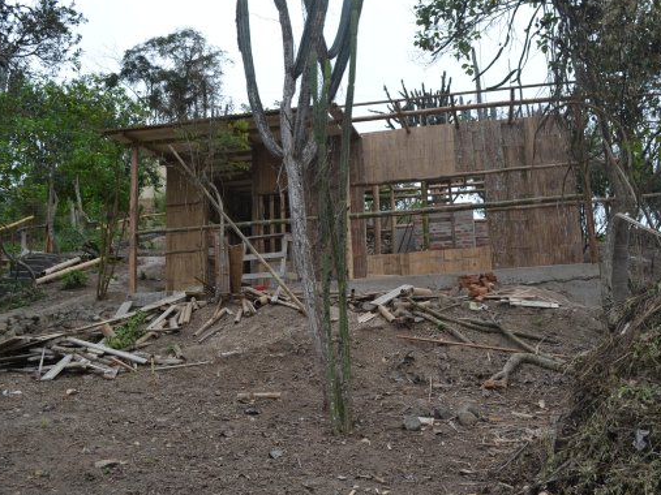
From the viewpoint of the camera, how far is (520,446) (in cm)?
541

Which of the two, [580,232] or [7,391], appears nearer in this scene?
[7,391]

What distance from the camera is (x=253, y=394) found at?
7.62 m

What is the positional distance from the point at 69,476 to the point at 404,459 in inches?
106

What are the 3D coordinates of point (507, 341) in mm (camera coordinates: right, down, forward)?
(2335, 1244, 9307)

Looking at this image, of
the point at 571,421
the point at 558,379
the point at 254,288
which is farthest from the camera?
the point at 254,288

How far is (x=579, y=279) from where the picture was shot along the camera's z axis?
1176cm

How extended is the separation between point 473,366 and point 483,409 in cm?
132

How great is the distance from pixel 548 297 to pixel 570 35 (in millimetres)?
3958

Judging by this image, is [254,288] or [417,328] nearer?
[417,328]

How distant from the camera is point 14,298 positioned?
15.8 metres

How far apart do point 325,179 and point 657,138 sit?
4.38 metres

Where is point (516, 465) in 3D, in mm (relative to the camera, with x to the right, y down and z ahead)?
(1267, 1484, 4808)

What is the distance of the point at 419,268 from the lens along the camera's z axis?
13.7 metres

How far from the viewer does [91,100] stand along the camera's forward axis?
20.1 metres

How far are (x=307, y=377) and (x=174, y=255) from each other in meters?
7.29

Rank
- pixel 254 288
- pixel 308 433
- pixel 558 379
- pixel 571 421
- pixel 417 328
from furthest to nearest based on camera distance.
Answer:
pixel 254 288 → pixel 417 328 → pixel 558 379 → pixel 308 433 → pixel 571 421

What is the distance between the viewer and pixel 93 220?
24.4 m

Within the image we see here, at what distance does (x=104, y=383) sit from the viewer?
8.52m

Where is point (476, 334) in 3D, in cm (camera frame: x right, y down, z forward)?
(195, 116, 944)

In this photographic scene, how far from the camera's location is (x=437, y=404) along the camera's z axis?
7271 mm

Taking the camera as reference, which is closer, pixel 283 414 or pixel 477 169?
pixel 283 414

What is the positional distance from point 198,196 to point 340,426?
9190mm
